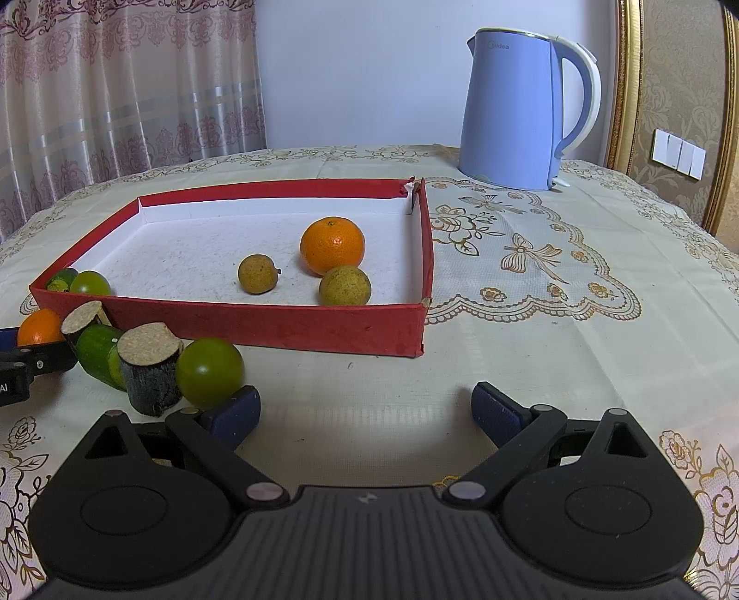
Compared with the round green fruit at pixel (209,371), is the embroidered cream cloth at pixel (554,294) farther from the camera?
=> yes
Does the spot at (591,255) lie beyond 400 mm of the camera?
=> no
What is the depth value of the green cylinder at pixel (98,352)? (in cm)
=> 14.2
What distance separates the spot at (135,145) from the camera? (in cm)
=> 79.6
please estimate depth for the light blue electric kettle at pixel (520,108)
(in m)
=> 0.365
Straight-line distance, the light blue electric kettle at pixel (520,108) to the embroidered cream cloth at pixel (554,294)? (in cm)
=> 29.7
